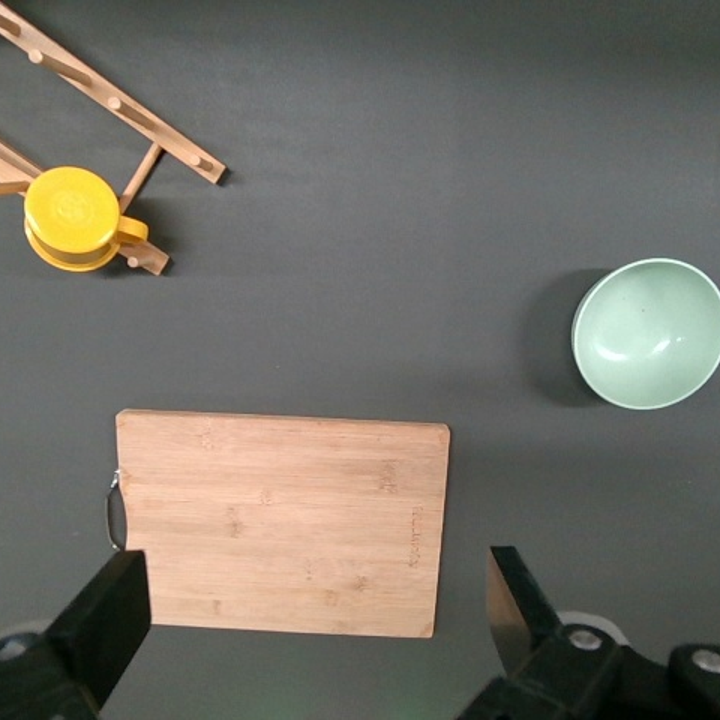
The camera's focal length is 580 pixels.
range to the board: 59.7 cm
